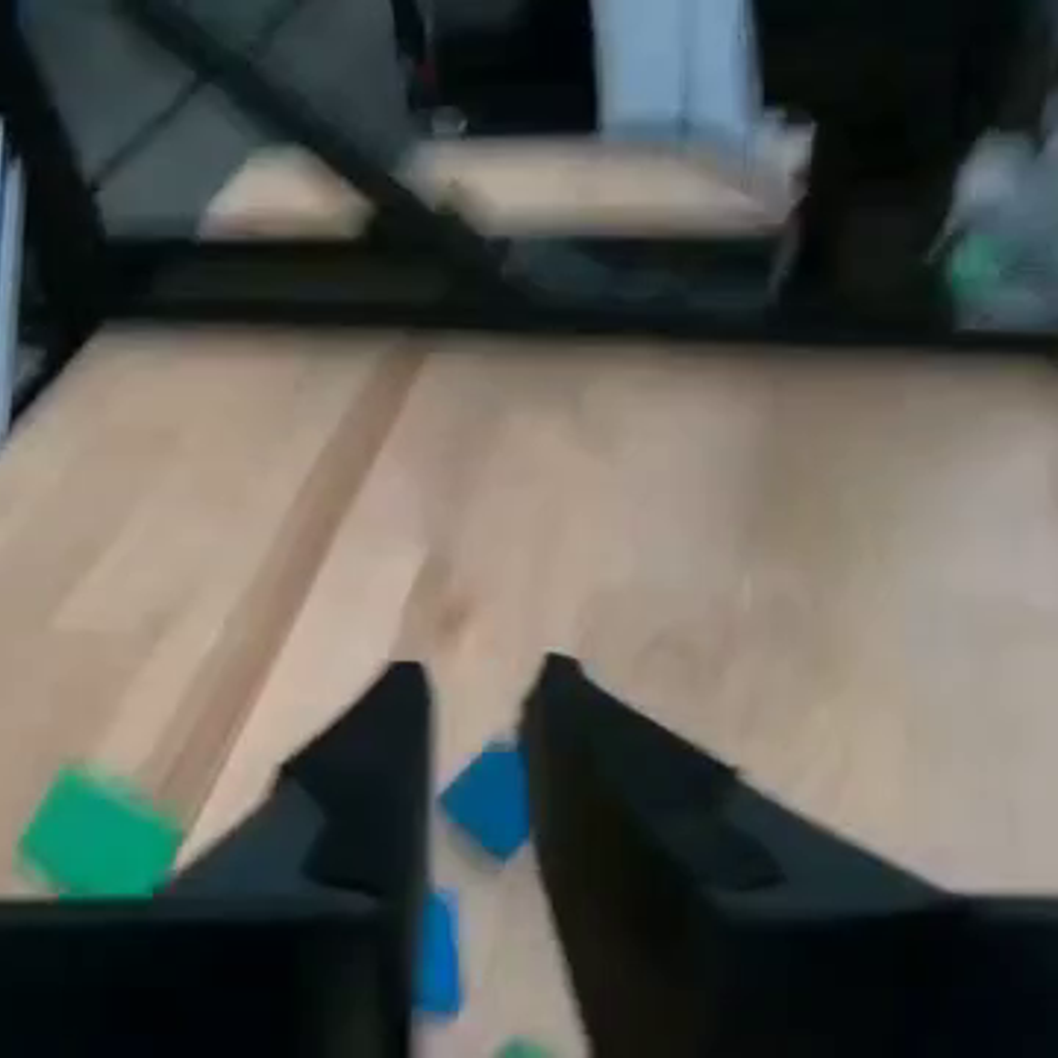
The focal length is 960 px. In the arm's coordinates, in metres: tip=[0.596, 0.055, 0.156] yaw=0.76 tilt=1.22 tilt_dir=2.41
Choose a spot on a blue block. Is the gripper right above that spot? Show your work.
Blue block: at (483, 800)
Where the gripper would land: below the picture
Error right in the picture ≈ -0.014 m
Error up in the picture ≈ 0.082 m
Picture right, in the arm's axes = (cos(yaw), sin(yaw)) = (cos(0.76), sin(0.76)) = (0.725, 0.689)
Picture up, in the arm's axes = (-sin(yaw), cos(yaw)) = (-0.689, 0.725)
Move = error right · picture right + error up · picture up = -0.014 · (0.725, 0.689) + 0.082 · (-0.689, 0.725) = (-0.067, 0.050) m
New position = tip + move = (0.596, 0.055) + (-0.067, 0.050) = (0.529, 0.105) m
Distance to move = √((-0.067)² + 0.050²) = 0.084 m
Lined up (within 0.02 m)? 0.084 ≥ 0.02, so no
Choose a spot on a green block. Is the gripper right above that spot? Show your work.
Green block: at (101, 833)
Where the gripper would land: below the picture
Error right in the picture ≈ -0.120 m
Error up in the picture ≈ 0.074 m
Picture right, in the arm's axes = (cos(yaw), sin(yaw)) = (cos(0.76), sin(0.76)) = (0.725, 0.689)
Picture up, in the arm's axes = (-sin(yaw), cos(yaw)) = (-0.689, 0.725)
Move = error right · picture right + error up · picture up = -0.120 · (0.725, 0.689) + 0.074 · (-0.689, 0.725) = (-0.138, -0.029) m
New position = tip + move = (0.596, 0.055) + (-0.138, -0.029) = (0.458, 0.026) m
Distance to move = √((-0.138)² + (-0.029)²) = 0.141 m
Lined up (within 0.02 m)? 0.141 ≥ 0.02, so no
